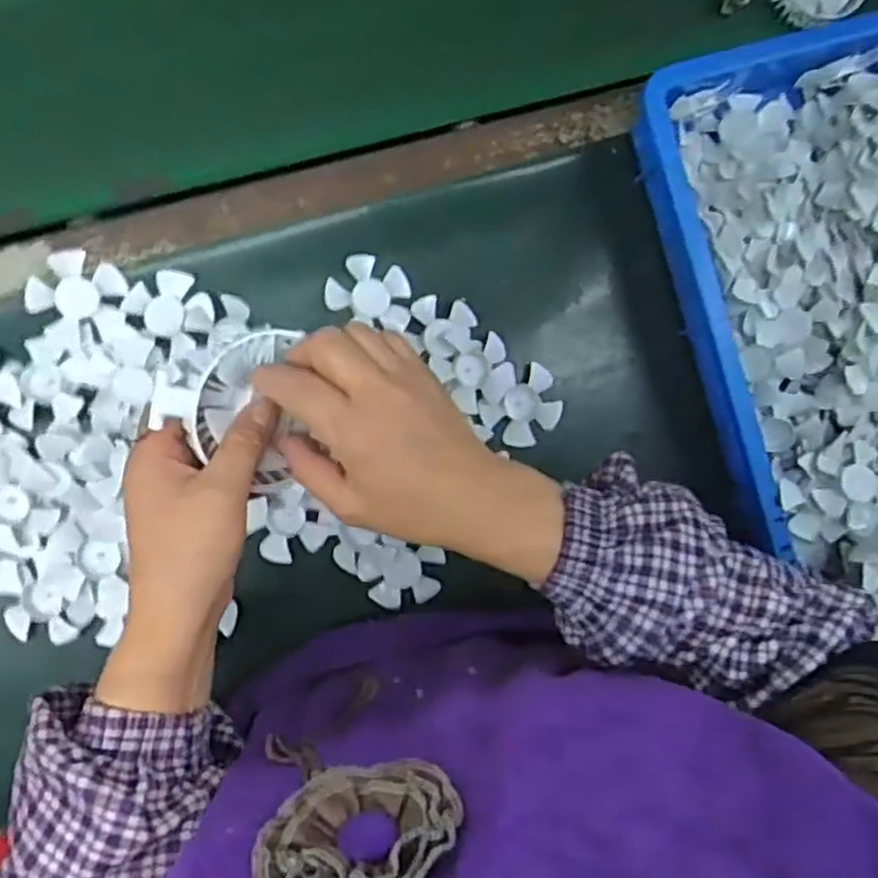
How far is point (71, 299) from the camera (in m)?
0.60
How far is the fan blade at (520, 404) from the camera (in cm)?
66.2
